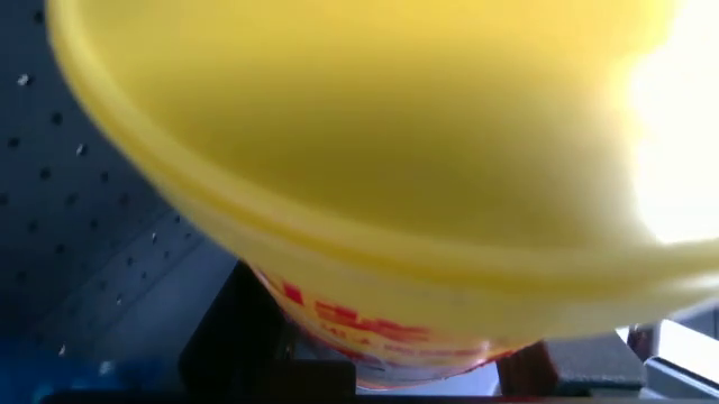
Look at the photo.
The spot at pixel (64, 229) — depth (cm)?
About 24.7 centimetres.

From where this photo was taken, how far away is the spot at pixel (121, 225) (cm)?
The depth is 28.1 centimetres.

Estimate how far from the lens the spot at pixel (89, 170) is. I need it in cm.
The depth is 24.5 centimetres.

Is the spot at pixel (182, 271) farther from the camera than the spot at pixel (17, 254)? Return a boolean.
True

